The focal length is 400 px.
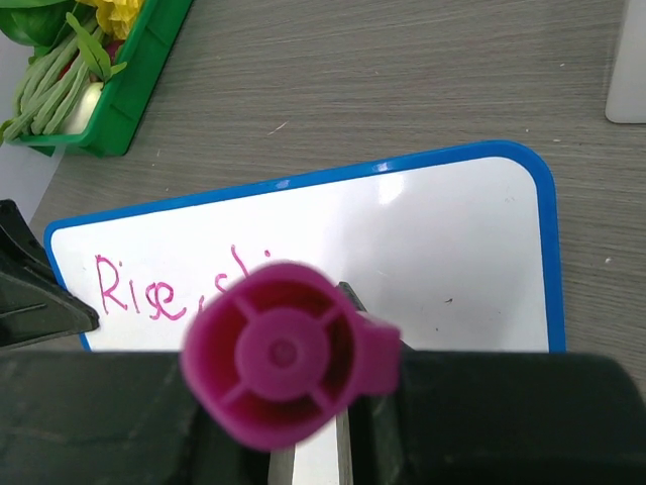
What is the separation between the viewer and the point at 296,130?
1.305 feet

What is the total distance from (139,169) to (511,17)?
0.444 metres

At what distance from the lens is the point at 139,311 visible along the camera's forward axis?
9.58 inches

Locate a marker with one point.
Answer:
[284,354]

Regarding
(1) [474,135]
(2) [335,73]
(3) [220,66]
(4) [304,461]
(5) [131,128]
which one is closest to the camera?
(4) [304,461]

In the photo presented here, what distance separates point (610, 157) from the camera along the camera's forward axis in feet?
0.832

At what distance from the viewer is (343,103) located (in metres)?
0.379

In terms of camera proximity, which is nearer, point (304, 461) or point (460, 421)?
point (460, 421)

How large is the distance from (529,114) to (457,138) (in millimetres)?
52

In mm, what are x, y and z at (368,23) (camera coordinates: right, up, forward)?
(45, 221, 397)

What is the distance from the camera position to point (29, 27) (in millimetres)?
496

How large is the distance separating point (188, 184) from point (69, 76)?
23.1cm

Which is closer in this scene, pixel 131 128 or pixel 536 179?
pixel 536 179

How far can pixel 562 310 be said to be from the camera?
0.483ft

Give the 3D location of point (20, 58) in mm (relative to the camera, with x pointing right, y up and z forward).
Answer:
(-479, 290, 618)

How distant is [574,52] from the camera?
0.287 meters

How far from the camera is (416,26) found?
0.367 meters
